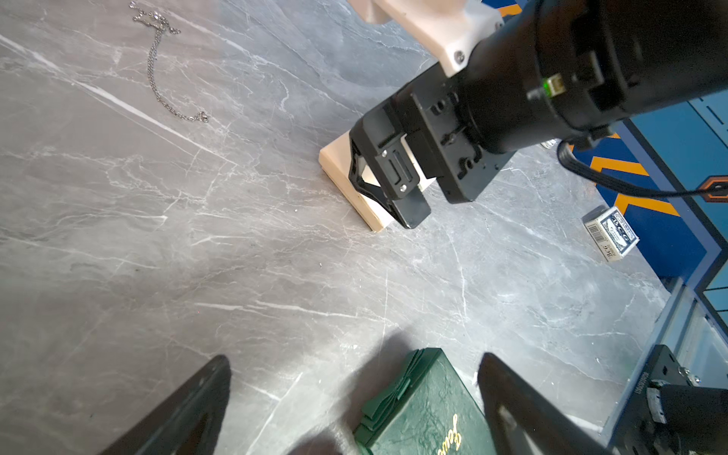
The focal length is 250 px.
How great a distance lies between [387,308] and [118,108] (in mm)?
279

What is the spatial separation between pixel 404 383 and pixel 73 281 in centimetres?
22.7

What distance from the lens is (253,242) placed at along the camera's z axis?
21.2 centimetres

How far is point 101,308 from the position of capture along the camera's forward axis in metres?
0.162

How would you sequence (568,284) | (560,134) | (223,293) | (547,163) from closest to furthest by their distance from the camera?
(560,134), (223,293), (568,284), (547,163)

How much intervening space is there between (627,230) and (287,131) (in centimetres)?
56.8

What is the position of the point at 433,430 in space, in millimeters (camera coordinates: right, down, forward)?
(54, 135, 176)

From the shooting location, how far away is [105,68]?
218mm

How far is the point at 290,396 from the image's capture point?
183mm

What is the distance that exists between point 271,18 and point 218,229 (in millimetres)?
274

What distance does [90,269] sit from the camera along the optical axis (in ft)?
0.545

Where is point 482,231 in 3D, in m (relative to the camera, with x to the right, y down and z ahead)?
(0.160, 0.011, 0.324)

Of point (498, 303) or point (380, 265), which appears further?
point (498, 303)

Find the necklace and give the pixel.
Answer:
(152,75)

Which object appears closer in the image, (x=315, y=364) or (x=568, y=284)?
(x=315, y=364)

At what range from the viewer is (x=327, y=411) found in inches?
7.39

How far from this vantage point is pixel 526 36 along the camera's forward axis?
0.103 metres

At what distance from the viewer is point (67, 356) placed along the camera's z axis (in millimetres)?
148
